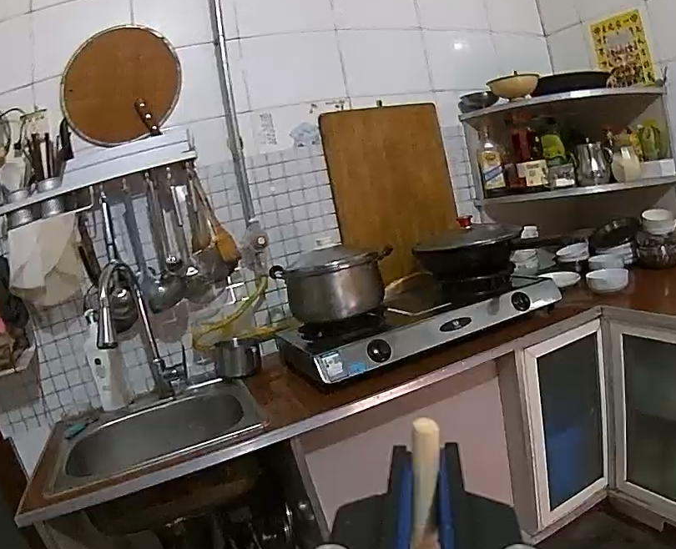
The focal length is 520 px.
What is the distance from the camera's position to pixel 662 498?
1.185m

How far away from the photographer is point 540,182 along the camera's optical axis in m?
1.636

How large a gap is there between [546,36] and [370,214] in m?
1.166

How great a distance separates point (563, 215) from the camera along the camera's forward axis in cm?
186.6

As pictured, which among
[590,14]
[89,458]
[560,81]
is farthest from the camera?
[590,14]

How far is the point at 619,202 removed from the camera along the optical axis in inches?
67.95

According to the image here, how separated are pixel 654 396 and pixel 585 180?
763 millimetres

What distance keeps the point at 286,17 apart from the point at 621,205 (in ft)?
4.529

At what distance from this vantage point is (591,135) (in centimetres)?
168.5

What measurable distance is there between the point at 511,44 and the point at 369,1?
0.626 m

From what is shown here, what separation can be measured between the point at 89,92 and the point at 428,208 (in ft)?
3.802

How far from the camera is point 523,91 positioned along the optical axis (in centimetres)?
155.3

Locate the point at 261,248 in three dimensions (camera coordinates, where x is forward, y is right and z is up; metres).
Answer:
(1.476, -0.221, 0.077)

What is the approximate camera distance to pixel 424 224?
5.613ft

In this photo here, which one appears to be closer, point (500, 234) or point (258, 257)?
point (500, 234)

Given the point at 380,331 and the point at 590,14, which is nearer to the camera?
the point at 380,331

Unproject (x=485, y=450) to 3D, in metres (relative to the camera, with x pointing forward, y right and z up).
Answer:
(1.250, 0.379, -0.462)

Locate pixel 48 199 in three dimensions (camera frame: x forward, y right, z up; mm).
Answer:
(1239, -796, 217)

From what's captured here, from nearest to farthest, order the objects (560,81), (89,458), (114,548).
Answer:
(89,458) → (114,548) → (560,81)

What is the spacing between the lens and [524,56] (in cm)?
187.9

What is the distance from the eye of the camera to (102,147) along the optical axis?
1.357 metres

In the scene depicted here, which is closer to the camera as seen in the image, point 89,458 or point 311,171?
point 89,458

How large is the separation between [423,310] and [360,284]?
17.8 cm
